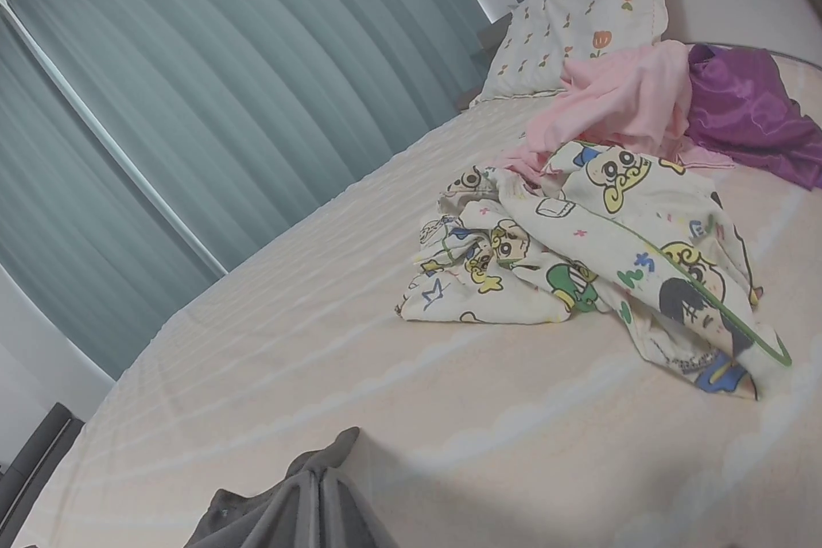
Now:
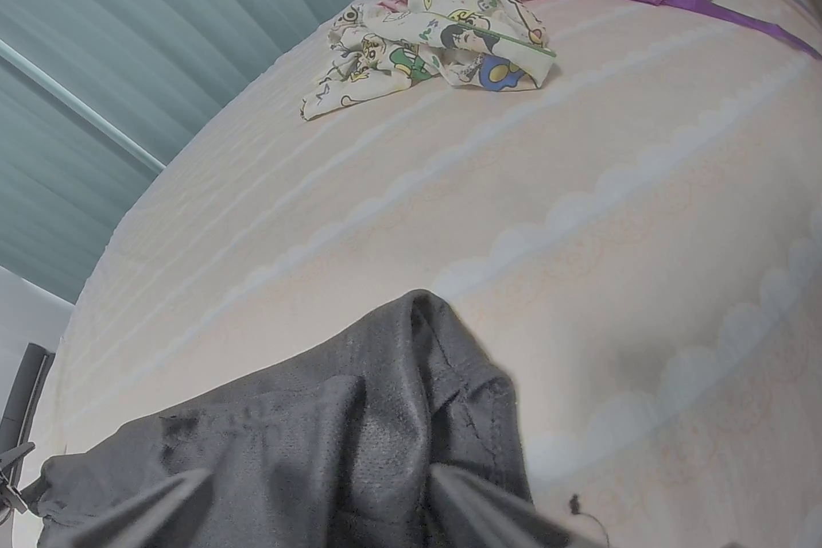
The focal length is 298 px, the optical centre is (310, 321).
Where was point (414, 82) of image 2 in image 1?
[572, 315]
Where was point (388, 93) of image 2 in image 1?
[533, 323]
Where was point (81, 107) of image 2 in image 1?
[154, 197]
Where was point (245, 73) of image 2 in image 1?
[315, 193]
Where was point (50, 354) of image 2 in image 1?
[76, 421]
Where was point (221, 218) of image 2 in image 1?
[275, 435]
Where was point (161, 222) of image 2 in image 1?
[205, 364]
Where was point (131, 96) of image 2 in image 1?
[203, 197]
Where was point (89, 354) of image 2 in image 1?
[100, 492]
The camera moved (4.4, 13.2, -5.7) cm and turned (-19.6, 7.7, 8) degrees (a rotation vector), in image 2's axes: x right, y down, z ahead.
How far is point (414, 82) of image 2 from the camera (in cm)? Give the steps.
In image 1: (572, 315)
Lens distortion: too large to triangulate
Estimated depth ≈ 20.8 cm
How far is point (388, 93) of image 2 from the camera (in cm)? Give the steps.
In image 1: (533, 323)
Lens distortion: too large to triangulate
Estimated depth ≈ 22.8 cm
